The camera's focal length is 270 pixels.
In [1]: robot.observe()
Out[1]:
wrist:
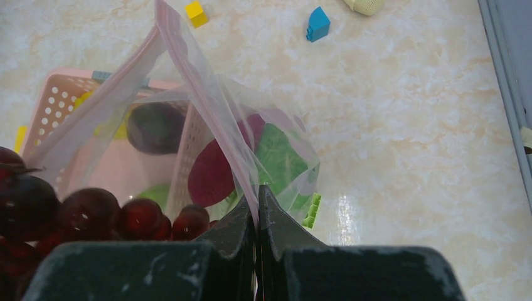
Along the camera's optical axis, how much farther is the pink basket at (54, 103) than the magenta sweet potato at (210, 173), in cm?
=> 10.7
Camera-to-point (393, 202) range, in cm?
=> 37.3
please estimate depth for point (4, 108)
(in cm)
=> 44.6
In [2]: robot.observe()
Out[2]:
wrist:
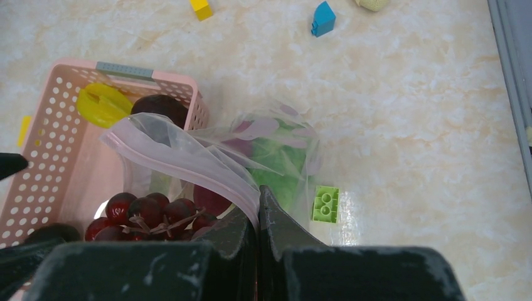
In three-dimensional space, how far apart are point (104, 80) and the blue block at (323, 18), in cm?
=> 32.7
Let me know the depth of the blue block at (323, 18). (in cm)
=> 39.4
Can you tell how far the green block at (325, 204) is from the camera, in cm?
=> 36.5
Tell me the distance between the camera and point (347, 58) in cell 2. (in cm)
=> 41.3
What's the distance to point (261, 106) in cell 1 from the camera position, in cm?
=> 41.1
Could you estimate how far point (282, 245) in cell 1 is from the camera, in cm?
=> 7.3
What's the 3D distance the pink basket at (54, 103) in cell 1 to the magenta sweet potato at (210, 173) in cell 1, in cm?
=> 27.4
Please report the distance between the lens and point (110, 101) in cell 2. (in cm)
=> 37.0
